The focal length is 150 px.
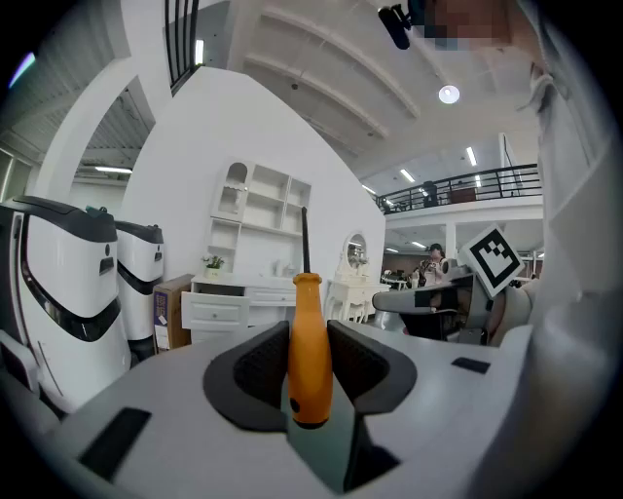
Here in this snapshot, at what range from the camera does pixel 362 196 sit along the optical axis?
8.113 feet

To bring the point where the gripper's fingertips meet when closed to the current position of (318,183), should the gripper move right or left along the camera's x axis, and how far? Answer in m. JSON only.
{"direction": "right", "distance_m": 0.110}

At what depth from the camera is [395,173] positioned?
5064 millimetres

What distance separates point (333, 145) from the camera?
4.94 m

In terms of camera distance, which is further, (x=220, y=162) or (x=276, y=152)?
(x=276, y=152)

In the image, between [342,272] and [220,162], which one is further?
[342,272]

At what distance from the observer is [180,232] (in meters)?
1.18

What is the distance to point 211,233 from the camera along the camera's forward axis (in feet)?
4.19

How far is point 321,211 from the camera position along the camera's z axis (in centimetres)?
200.2

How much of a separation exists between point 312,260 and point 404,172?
5.86 meters

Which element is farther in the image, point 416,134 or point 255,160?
point 416,134

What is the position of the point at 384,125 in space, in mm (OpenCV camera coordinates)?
(2784, -4731, 4219)

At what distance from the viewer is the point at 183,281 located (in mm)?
958

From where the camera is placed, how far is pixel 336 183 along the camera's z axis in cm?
213.9

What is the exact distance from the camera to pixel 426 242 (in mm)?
5394

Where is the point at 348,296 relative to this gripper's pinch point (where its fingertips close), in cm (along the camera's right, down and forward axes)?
(48.2, 54.3, 167.7)

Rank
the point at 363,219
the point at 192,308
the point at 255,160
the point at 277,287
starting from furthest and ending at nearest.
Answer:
the point at 363,219, the point at 255,160, the point at 277,287, the point at 192,308

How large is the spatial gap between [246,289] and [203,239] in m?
0.79

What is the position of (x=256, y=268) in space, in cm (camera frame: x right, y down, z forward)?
(-60.8, 20.9, 159.0)

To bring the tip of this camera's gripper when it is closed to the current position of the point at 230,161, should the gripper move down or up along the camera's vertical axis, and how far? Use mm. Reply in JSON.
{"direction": "up", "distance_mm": 916}

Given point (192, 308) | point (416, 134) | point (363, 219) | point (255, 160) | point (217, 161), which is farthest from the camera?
point (416, 134)

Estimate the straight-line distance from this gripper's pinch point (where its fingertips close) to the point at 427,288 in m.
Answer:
0.14

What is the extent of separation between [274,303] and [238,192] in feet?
3.50

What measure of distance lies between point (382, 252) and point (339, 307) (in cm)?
141.7

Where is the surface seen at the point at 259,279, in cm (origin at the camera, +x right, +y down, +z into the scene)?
(-47.7, 27.4, 131.7)

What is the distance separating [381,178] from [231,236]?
242.48 inches

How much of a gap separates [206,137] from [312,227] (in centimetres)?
171.9
